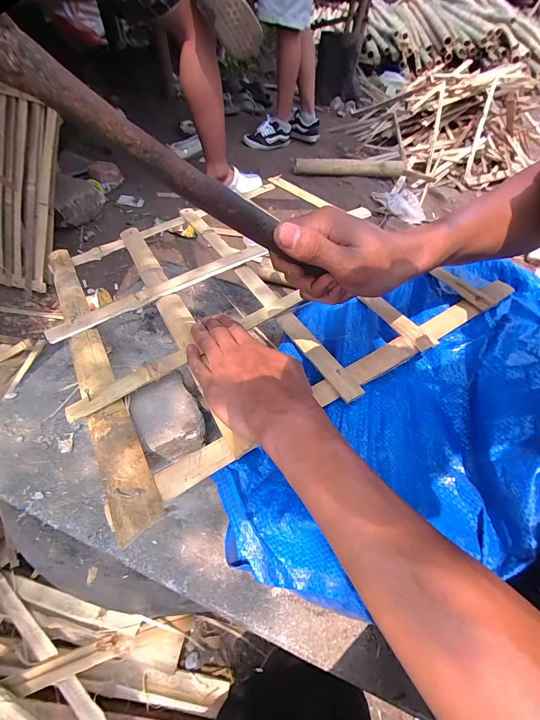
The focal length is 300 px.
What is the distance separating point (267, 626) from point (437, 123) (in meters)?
2.135

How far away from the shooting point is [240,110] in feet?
5.722

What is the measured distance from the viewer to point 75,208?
0.992 metres

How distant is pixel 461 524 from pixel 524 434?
9.5 centimetres

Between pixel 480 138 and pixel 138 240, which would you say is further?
pixel 480 138

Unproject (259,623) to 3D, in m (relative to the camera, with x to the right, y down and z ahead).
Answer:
(-0.010, 0.245, 0.282)

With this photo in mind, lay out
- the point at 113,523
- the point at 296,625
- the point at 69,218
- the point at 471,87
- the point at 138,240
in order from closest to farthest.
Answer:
the point at 113,523 → the point at 296,625 → the point at 138,240 → the point at 69,218 → the point at 471,87

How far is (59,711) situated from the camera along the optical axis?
0.391 metres

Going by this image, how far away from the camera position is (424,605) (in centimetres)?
14.5

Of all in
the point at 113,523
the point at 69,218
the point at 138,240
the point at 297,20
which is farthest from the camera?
the point at 297,20

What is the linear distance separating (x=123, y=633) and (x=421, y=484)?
447 millimetres

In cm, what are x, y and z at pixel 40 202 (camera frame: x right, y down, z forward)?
(-60.3, -41.3, 79.7)

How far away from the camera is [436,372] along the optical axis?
1.194ft

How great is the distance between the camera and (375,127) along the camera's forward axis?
1697mm

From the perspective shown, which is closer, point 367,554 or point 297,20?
point 367,554

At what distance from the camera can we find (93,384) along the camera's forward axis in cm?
32.3

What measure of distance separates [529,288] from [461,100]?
1739 mm

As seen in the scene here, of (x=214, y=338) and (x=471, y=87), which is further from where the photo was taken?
(x=471, y=87)

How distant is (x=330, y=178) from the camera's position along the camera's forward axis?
1.428 meters

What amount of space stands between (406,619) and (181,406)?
25.0 centimetres

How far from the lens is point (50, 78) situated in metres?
0.129

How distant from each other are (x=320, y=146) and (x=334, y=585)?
186.7 centimetres

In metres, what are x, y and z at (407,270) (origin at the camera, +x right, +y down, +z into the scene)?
(0.112, -0.073, 0.247)
